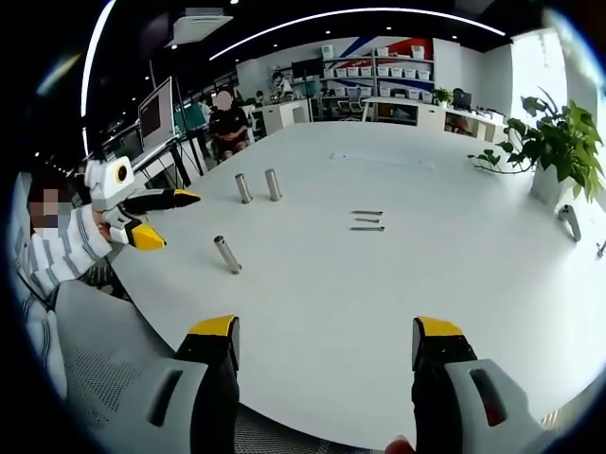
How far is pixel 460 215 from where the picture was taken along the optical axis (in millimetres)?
302

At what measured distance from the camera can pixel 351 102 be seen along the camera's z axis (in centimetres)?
402.9

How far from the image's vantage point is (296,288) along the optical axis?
0.786ft

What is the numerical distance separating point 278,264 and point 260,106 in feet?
15.26

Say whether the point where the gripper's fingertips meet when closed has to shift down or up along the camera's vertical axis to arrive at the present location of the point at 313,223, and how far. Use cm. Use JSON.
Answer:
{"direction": "up", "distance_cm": 7.5}

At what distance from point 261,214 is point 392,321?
29.1 cm

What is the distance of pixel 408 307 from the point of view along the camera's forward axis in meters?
0.20

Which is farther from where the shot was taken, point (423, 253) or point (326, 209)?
point (326, 209)

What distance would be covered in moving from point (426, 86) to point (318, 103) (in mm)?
2850

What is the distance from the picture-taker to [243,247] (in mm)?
308

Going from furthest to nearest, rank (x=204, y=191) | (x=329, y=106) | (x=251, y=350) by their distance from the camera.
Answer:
(x=329, y=106) > (x=204, y=191) > (x=251, y=350)

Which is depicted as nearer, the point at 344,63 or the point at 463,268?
the point at 463,268

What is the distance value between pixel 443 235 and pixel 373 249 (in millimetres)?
123

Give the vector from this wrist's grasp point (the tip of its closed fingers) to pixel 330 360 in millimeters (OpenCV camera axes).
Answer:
(10, 65, 42)

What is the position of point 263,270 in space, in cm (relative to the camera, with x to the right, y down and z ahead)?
(-7.3, 5.5, 26.6)

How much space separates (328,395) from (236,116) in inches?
100.50

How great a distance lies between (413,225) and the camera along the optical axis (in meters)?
0.30

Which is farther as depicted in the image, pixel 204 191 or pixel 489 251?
pixel 204 191

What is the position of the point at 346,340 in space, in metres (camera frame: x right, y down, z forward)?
(0.030, 0.111, 0.182)

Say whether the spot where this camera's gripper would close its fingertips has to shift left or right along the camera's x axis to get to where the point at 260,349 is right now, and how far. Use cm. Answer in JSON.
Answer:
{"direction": "left", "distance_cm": 6.3}

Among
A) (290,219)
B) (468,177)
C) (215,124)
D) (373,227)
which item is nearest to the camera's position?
(373,227)

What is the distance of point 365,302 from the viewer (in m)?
0.21

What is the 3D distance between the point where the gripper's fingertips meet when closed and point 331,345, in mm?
77

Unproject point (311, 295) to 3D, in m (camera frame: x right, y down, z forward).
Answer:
(-0.005, 0.076, 0.230)

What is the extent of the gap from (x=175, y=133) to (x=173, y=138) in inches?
0.99

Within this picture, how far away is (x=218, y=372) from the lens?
0.254ft

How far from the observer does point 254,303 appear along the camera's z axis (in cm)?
22.8
